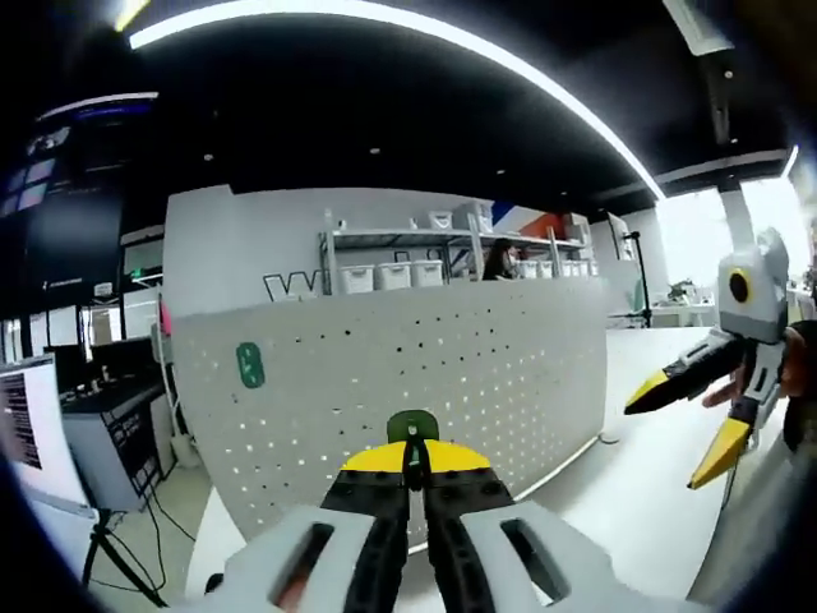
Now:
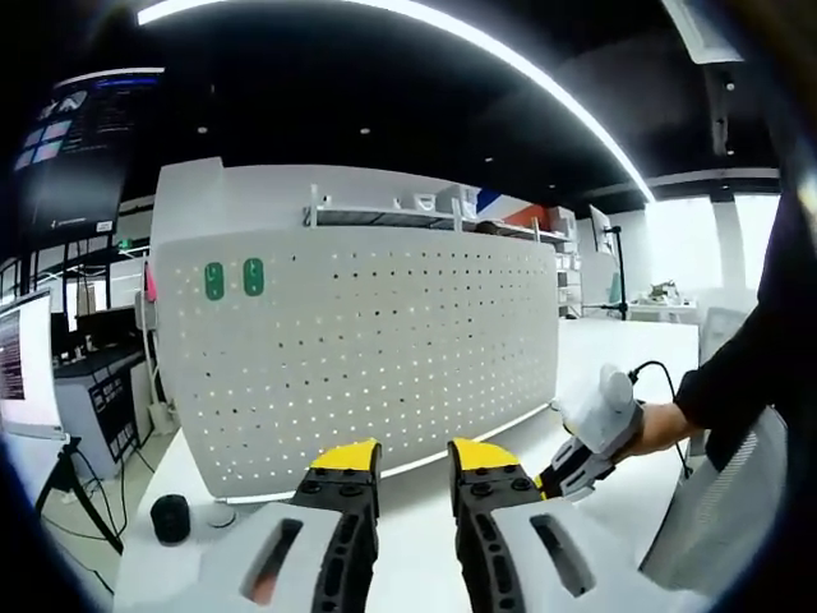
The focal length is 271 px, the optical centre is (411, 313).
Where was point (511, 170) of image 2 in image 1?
[523, 180]
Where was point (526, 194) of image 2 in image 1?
[539, 204]
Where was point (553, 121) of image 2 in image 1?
[561, 127]
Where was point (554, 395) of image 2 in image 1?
[602, 426]
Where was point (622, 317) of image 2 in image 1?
[646, 324]
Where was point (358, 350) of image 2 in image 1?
hidden
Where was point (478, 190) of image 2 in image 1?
[491, 203]
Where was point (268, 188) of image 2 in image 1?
[281, 214]
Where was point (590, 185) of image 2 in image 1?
[601, 188]
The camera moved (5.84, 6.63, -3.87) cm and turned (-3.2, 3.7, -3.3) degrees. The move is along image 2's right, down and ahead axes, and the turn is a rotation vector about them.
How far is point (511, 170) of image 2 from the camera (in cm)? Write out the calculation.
Same point in image 1: (523, 180)
Lens distortion: too large to triangulate
Depth by eye ≈ 330.4 cm
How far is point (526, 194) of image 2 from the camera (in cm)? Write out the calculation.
Same point in image 1: (539, 204)
Lens distortion: too large to triangulate
Depth by eye ≈ 407.1 cm
